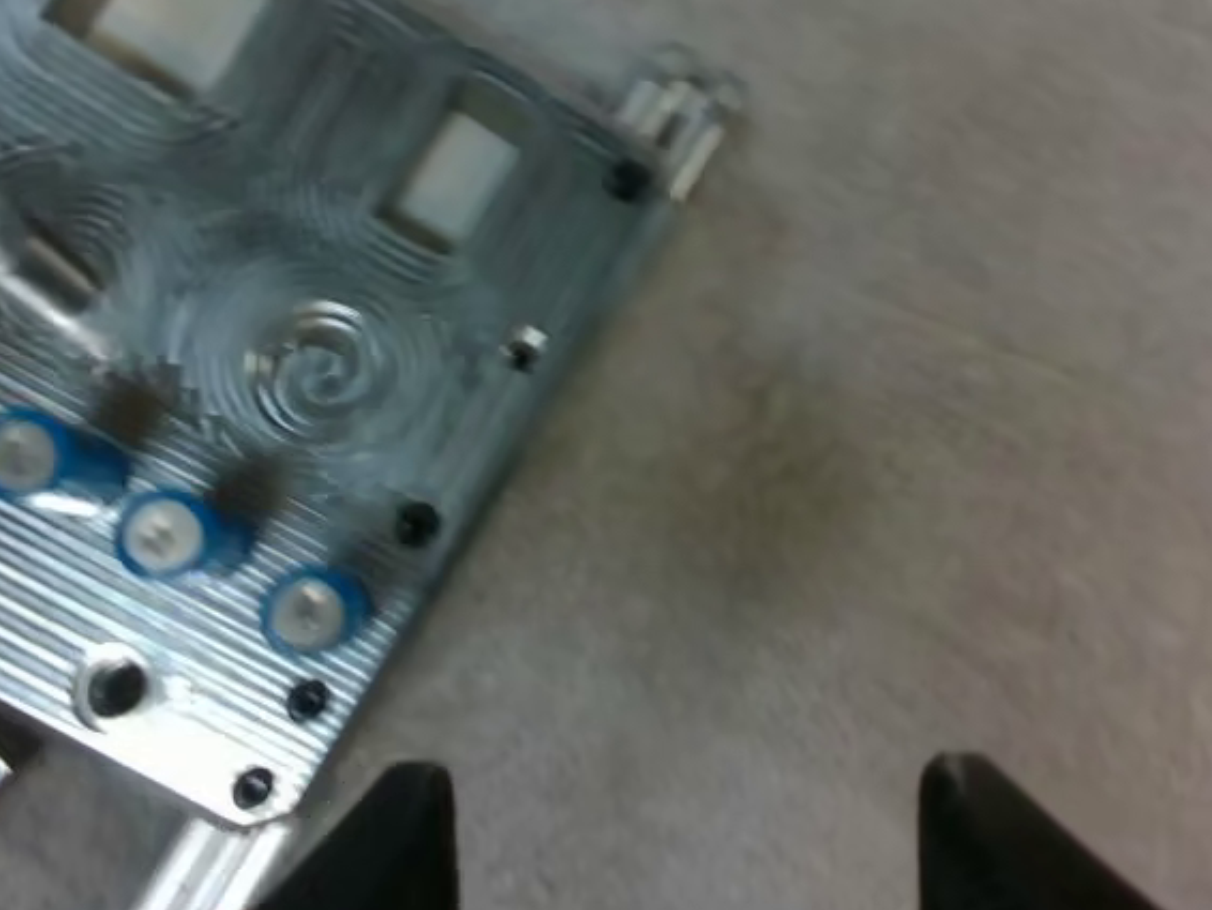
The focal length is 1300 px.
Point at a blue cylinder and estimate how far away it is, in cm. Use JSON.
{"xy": [28, 452], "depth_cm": 26.1}
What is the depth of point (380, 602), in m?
0.293
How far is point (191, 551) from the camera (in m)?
0.245
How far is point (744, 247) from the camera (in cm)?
37.2
